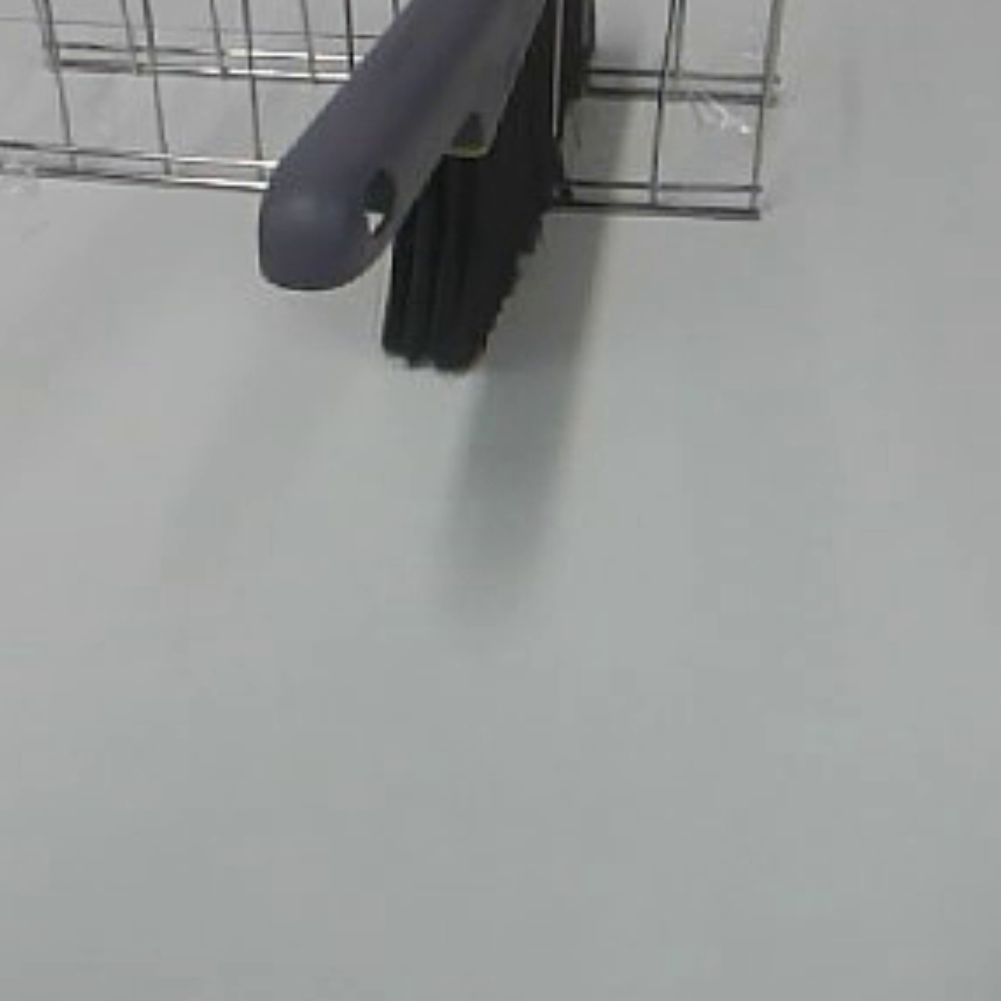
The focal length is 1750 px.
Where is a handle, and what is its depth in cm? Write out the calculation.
Pixel: (428, 89)
Edge pixels: (382, 39), (491, 127)
Size in pixels = sqrt((491 - 382)**2 + (127 - 39)**2) = 140 px
Physical size ~ 4.0 cm
Distance from the camera = focal length * physical size / size in pixels = 1750 * 4.0 / 140 = 50.0 cm
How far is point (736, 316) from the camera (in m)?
0.587
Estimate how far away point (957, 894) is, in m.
0.423
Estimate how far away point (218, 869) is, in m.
0.433
